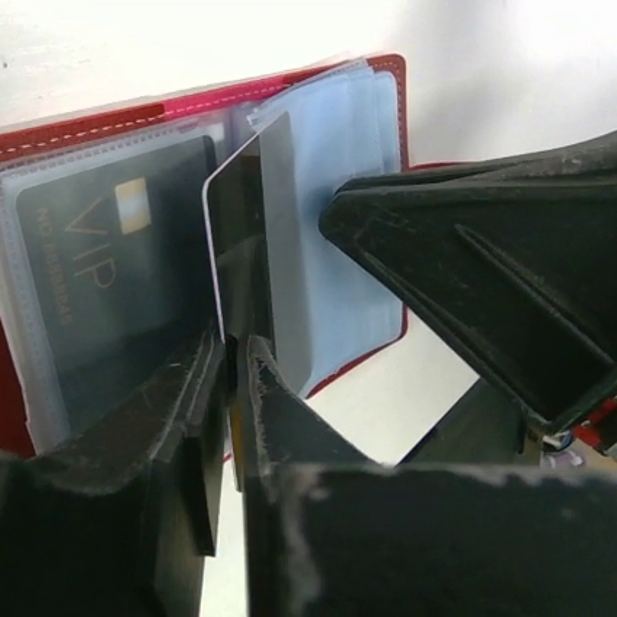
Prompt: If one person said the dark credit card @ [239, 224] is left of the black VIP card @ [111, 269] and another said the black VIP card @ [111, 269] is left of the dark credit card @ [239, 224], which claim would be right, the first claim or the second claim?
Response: The second claim

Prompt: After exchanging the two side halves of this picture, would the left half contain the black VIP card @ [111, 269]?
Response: No

